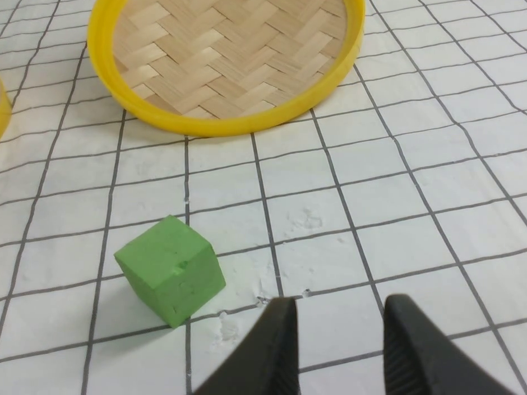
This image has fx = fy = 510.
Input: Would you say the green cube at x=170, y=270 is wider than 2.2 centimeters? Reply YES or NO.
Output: YES.
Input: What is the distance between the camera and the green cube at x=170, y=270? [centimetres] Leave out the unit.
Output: 22.5
